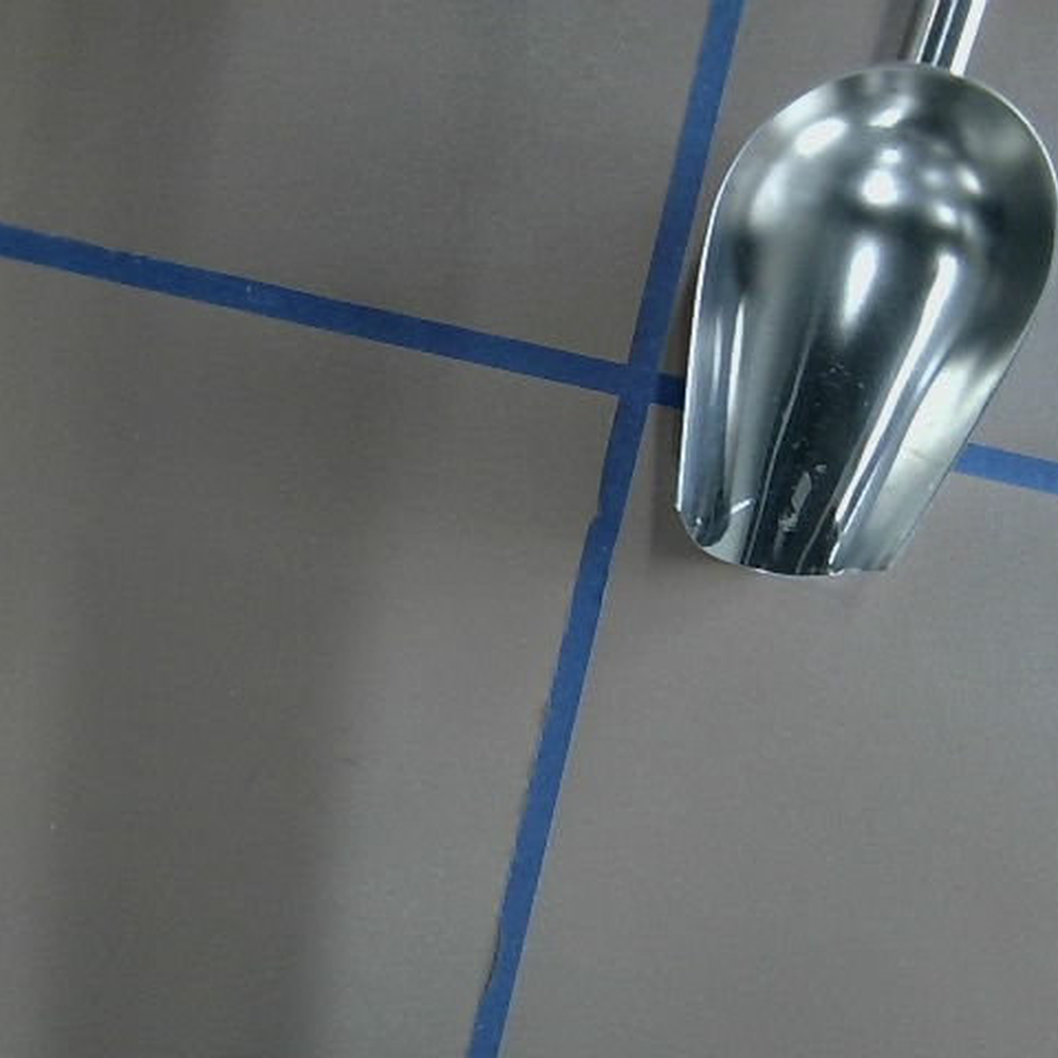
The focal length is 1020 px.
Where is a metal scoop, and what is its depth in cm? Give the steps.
Position in the image: (867, 307)
Edges: (711, 216), (1014, 353)
Size in the image = √((1014 - 711)² + (353 - 216)²) = 333 px
True size ≈ 9.6 cm
Depth = focal length × true size / size in the image = 1020 × 9.6 / 333 = 29.4 cm
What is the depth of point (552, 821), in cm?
33.2
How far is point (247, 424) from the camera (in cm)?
32.2
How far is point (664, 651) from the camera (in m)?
0.329
